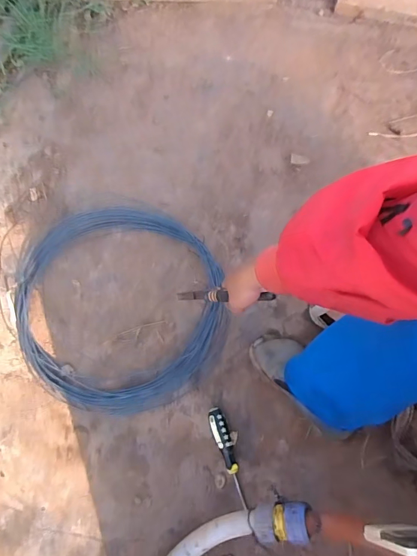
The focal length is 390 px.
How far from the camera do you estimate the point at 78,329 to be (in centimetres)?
76.7

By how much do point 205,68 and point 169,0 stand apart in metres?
0.348

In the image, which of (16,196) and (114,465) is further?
(16,196)

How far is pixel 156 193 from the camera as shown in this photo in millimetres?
925

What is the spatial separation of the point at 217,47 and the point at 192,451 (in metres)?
1.098

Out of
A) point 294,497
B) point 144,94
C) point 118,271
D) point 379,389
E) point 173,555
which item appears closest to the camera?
point 379,389

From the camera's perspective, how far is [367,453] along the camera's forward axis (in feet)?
2.328

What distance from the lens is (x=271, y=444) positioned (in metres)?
0.697

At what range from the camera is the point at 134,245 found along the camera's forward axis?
0.871m

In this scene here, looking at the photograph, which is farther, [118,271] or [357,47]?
[357,47]

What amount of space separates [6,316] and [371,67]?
3.759 ft

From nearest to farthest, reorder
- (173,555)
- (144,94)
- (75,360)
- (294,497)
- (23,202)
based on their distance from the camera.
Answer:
(173,555)
(294,497)
(75,360)
(23,202)
(144,94)

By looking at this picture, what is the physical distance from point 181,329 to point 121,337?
0.121m

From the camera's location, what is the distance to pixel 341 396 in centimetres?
54.2

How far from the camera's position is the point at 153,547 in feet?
2.081

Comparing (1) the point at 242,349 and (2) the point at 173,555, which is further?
(1) the point at 242,349

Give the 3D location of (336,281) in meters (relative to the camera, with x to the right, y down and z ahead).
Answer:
(0.116, 0.004, 0.356)

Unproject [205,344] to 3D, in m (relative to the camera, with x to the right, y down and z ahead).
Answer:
(-0.005, 0.129, 0.764)

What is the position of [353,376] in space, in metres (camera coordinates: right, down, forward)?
(0.190, 0.129, 0.514)

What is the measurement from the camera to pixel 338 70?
1107 mm

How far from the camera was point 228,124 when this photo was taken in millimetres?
1024

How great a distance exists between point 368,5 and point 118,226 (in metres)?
1.028

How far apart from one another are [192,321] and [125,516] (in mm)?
357
